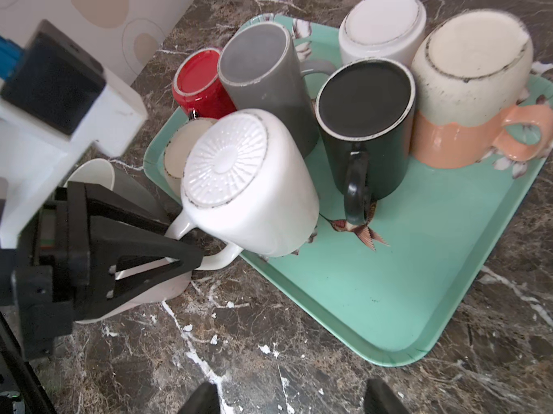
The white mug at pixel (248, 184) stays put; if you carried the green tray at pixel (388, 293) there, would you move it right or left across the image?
left

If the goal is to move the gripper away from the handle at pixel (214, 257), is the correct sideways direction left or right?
right

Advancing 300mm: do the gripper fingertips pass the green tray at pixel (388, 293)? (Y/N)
Y

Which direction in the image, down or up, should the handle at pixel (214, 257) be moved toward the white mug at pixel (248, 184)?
up

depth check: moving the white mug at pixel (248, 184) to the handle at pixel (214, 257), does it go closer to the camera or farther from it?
farther

